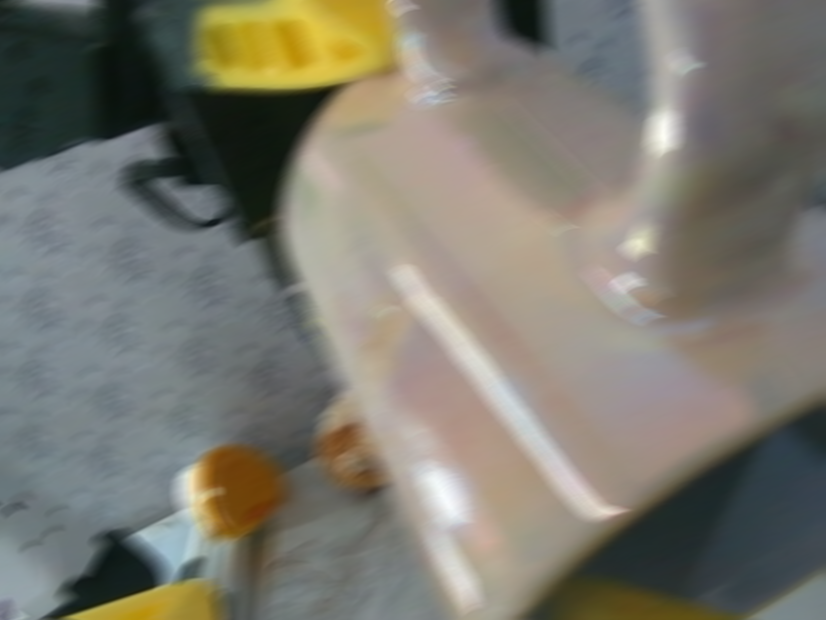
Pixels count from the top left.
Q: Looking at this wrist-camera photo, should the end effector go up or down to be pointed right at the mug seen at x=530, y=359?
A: Up.
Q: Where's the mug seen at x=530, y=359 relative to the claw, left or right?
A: Right.
